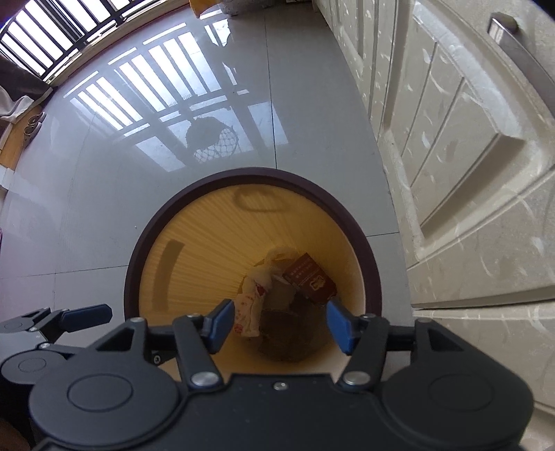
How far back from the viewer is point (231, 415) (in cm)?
4.4

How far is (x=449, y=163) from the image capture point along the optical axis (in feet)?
0.60

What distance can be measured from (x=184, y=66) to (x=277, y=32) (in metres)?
0.36

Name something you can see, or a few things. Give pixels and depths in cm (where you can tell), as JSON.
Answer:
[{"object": "brown carton", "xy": [309, 278], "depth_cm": 42.0}, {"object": "metal handle", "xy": [520, 45]}]

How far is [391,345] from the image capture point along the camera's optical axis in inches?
3.32

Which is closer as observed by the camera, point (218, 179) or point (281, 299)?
point (218, 179)

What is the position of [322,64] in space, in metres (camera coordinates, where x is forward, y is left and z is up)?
(0.606, -0.108, 0.501)

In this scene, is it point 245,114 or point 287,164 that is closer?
point 287,164

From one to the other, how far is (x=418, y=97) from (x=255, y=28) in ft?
2.87

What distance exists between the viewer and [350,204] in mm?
484

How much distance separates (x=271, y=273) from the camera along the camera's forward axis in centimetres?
44.7

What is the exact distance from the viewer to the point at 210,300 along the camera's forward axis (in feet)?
1.22

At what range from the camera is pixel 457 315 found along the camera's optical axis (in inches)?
7.80

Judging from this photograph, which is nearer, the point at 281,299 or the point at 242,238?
the point at 242,238

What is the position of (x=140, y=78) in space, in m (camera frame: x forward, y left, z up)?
(0.800, 0.602, 0.681)

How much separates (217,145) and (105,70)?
1.17 metres

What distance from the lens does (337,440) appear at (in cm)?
3.7

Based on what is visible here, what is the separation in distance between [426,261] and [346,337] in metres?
0.23
